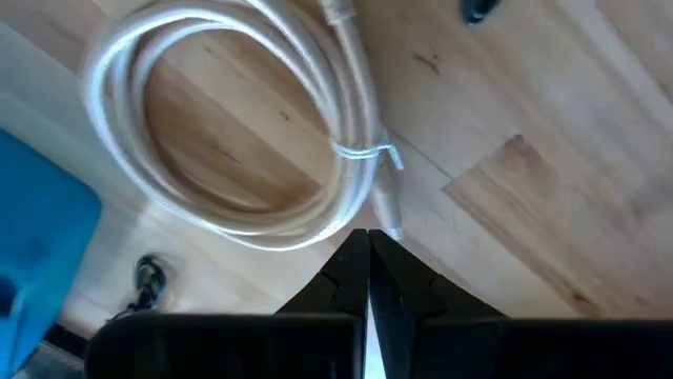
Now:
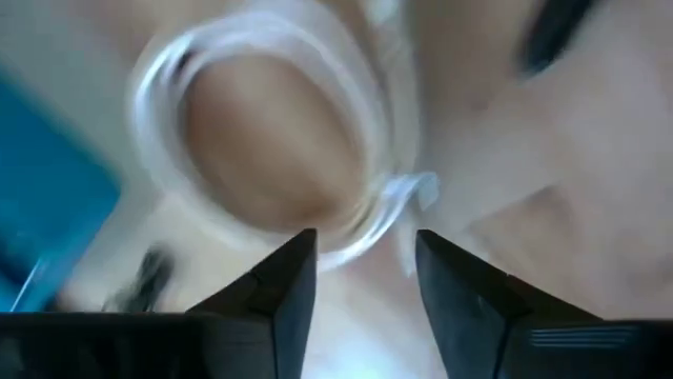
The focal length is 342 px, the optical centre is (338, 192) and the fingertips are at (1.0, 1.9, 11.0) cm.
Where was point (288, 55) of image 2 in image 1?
[243, 28]
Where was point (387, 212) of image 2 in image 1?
[358, 183]
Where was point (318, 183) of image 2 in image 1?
[289, 167]
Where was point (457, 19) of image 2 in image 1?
out of view
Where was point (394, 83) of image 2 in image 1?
[348, 47]
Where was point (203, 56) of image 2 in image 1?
[156, 45]
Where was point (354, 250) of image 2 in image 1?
[331, 229]
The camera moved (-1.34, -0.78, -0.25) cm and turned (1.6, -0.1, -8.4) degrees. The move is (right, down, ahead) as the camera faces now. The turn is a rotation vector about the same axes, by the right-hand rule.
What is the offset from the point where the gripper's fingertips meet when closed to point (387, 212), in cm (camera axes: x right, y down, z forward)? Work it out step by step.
In image 1: (358, 183)
Lens distortion: small
Without the rotation = (358, 183) rotated by (-1.6, 0.1, 8.4) degrees = (359, 196)
Disparity in x = 359 - 387 = -28 px
Pixels from centre = 359 - 338 = 21 px
Depth = (focal length * move right - pixels from centre * move ahead) / disparity = (342 * (-1.34) - 21 * (-0.25)) / (-28) = (-458.28 - (-5.25)) / (-28) = -453.03 / (-28) = 16.2 cm
Right of the camera = (x - centre x) * depth / focal length = (387 - 338) * 16.2 / 342 = 2.3 cm
Down from the camera = (y - centre y) * depth / focal length = (212 - 192) * 16.2 / 342 = 0.9 cm
From the fingertips = (right, down, depth) - fingertips = (2.3, 0.9, 16.2) - (1.0, 1.9, 11.0) = (1.3, -1.0, 5.2) cm
Between the fingers? no
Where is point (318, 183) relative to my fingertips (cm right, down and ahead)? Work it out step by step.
In image 1: (289, 167)
Lens distortion: small
Without the rotation = (289, 167) rotated by (-1.6, 0.1, 8.4) degrees = (293, 170)
Disparity in x = 293 - 318 = -25 px
Pixels from centre = 293 - 338 = -45 px
Depth = (focal length * move right - pixels from centre * move ahead) / disparity = (342 * (-1.34) - (-45) * (-0.25)) / (-25) = (-458.28 - 11.25) / (-25) = -469.53 / (-25) = 18.8 cm
Right of the camera = (x - centre x) * depth / focal length = (318 - 338) * 18.8 / 342 = -1.1 cm
Down from the camera = (y - centre y) * depth / focal length = (183 - 192) * 18.8 / 342 = -0.5 cm
From the fingertips = (right, down, depth) - fingertips = (-1.1, -0.5, 18.8) - (1.0, 1.9, 11.0) = (-2.1, -2.4, 7.8) cm
Between the fingers? no
